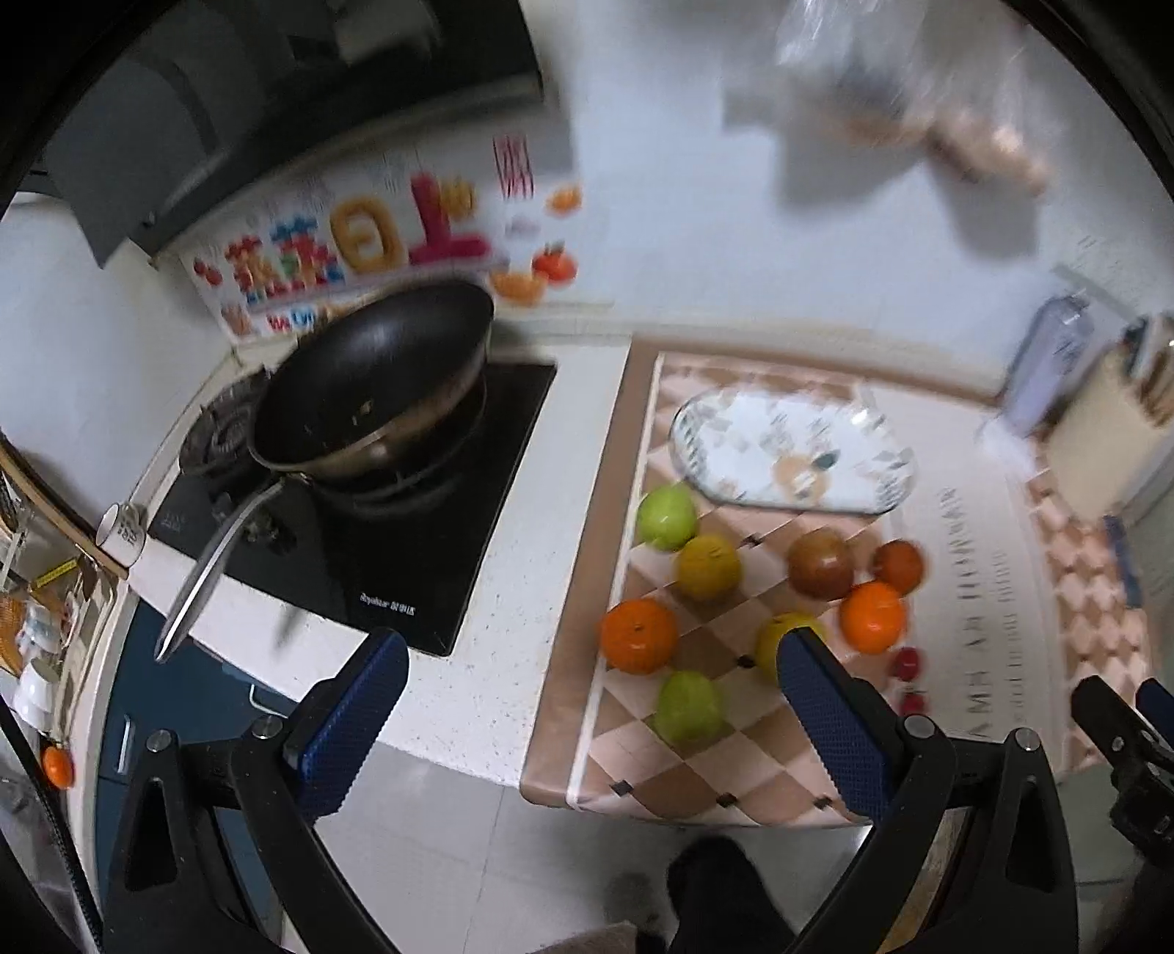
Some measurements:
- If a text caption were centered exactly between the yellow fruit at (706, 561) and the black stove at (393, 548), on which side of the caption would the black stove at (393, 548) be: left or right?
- Left.
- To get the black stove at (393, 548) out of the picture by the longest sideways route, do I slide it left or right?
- Right.
